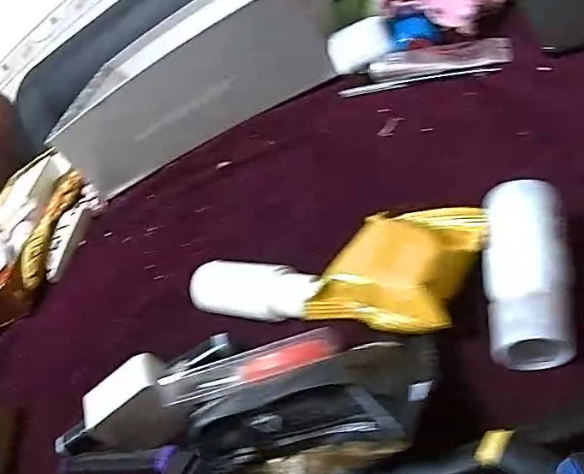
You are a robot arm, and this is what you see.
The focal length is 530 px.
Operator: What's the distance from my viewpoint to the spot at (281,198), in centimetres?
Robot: 37
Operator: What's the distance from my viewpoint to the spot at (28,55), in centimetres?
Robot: 170
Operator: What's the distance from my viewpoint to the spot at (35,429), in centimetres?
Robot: 36
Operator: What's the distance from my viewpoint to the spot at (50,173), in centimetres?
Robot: 66
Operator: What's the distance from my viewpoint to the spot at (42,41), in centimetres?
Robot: 167
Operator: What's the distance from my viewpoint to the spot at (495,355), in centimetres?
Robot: 20
